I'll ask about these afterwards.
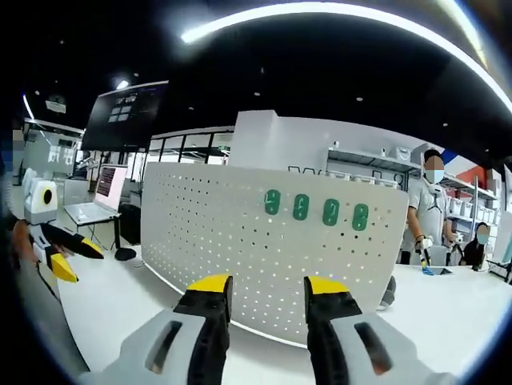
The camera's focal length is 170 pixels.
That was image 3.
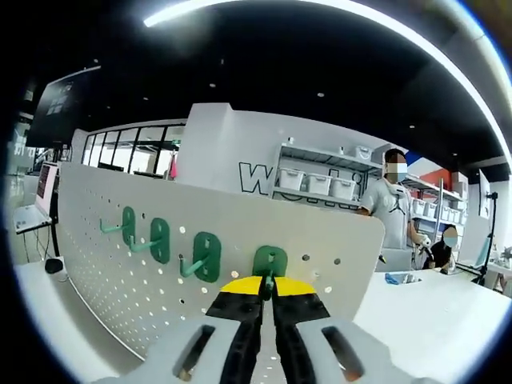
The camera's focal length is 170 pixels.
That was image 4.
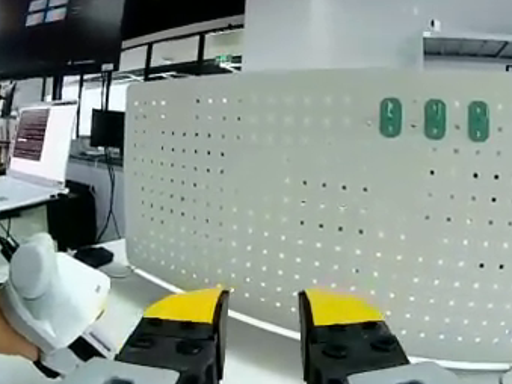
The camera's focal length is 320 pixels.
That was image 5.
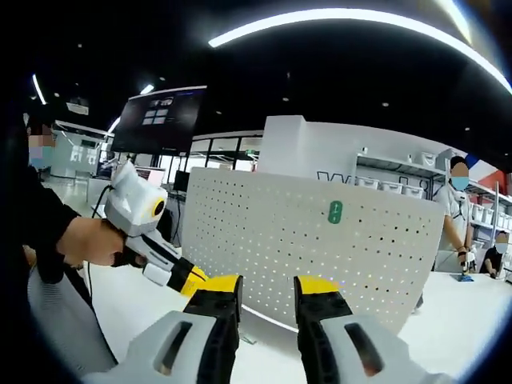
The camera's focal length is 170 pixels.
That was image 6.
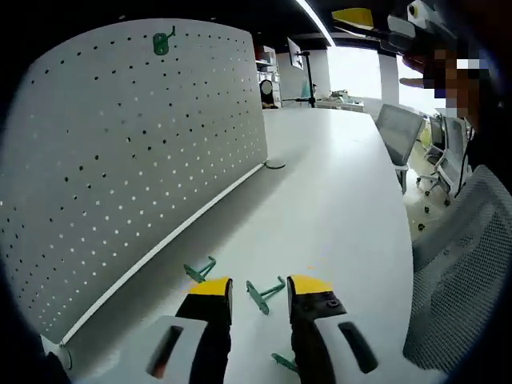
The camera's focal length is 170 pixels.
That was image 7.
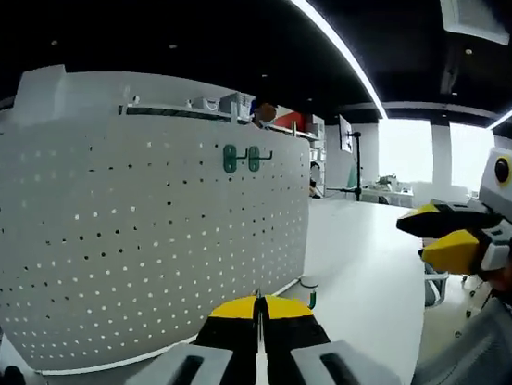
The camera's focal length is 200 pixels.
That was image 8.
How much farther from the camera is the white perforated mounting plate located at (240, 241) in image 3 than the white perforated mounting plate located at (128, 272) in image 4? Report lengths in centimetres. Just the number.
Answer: 18.4
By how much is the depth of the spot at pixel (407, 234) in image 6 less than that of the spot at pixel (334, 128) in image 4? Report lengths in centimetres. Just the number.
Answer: 231.6
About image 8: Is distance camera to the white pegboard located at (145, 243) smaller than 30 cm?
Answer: Yep
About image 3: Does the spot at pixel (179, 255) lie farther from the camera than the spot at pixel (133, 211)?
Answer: Nope
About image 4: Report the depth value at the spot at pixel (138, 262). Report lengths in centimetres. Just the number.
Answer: 13.8
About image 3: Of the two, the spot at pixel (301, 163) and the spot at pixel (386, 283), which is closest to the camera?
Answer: spot at pixel (386, 283)
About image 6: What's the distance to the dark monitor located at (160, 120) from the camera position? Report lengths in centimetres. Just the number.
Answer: 64.8
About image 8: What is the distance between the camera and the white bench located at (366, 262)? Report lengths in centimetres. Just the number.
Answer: 56.2
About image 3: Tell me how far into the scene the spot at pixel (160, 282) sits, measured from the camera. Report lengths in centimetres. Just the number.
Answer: 40.8
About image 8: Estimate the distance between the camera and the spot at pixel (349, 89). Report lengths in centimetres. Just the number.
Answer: 357.8
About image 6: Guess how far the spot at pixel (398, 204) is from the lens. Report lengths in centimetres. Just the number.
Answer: 24.7
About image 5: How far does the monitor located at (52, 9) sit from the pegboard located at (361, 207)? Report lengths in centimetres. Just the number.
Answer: 86.8
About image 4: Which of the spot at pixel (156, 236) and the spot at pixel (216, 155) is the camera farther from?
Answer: spot at pixel (216, 155)
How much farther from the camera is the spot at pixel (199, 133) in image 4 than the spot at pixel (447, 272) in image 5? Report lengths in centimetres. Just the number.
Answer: 222.3
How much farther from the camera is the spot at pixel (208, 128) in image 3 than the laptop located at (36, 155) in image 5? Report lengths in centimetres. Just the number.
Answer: 333.8
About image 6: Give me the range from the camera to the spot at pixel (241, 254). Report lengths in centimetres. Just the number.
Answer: 41.2
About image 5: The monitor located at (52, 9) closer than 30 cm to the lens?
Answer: Nope
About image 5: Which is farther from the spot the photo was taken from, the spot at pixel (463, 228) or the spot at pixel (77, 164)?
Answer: spot at pixel (77, 164)
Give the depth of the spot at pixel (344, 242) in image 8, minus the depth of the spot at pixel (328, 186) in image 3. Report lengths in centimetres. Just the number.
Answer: 48.2
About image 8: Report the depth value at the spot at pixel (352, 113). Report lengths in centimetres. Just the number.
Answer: 490.0
